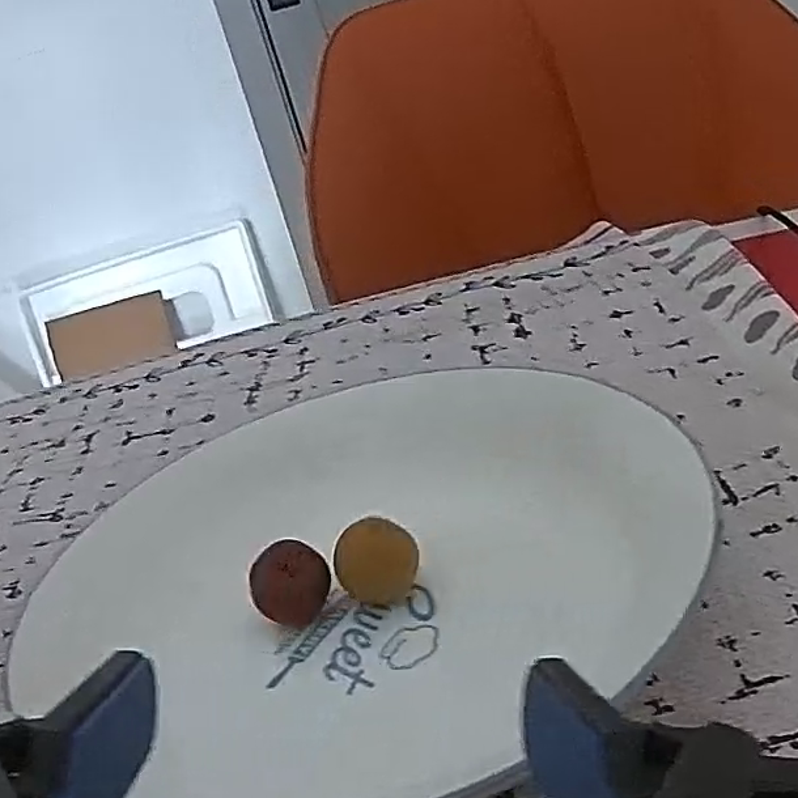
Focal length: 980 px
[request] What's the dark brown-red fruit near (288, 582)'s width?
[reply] 2.4 cm
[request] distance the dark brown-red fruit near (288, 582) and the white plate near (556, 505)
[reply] 8.6 cm
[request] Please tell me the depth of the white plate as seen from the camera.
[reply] 29.8 cm
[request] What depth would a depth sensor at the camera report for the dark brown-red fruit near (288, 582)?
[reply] 28.9 cm
